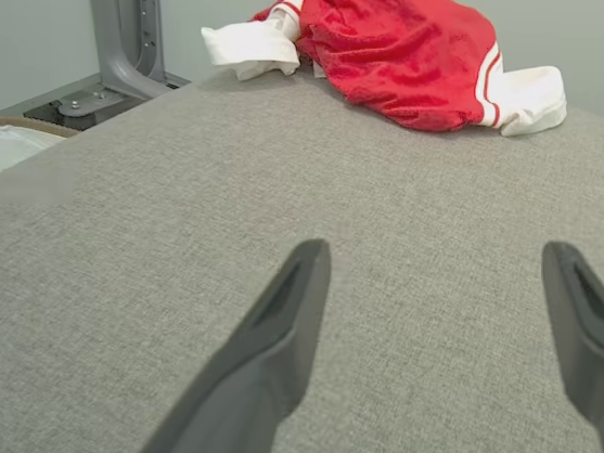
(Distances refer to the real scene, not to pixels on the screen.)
Point 384,98 from point 500,303, distance?
Answer: Roughly 0.184 meters
Point 551,416 from point 298,162, distance?
Answer: Roughly 0.197 meters
Point 475,365 from point 420,10, distance?
Answer: Roughly 0.280 meters
Camera distance of point 420,10?
Answer: Roughly 0.385 meters
How far is point 298,162 from where the picture was taken?
Answer: Roughly 0.321 meters
Tell me how far into the scene point 475,365 sits, measured from the camera.
Answer: Roughly 0.214 meters
How far does the camera sit from point 551,416?
Answer: Roughly 0.196 meters
